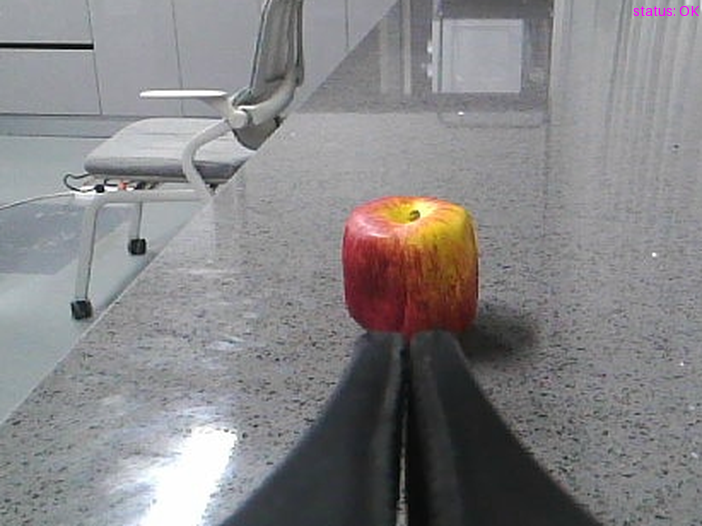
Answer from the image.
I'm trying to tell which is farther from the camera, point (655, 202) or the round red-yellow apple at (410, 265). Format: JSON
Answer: {"estimate": "point (655, 202)"}
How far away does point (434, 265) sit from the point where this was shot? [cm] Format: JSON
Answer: {"estimate_cm": 38}
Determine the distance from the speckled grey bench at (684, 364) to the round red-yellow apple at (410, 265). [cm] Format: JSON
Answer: {"estimate_cm": 13}
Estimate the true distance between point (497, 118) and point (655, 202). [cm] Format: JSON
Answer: {"estimate_cm": 29}
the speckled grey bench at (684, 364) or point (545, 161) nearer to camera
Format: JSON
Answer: {"estimate": "speckled grey bench at (684, 364)"}
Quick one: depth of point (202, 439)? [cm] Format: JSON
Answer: {"estimate_cm": 35}
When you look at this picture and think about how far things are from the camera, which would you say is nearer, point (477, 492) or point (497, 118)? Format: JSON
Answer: {"estimate": "point (477, 492)"}
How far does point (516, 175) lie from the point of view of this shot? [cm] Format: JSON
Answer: {"estimate_cm": 66}
